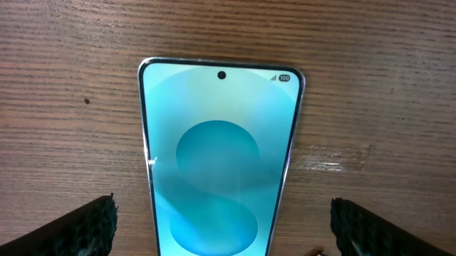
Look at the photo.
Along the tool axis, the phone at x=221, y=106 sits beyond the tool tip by 0.026 m.
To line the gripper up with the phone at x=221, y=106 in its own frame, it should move 0.002 m to the left and 0.036 m up.
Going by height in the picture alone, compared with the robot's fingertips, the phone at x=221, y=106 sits higher.
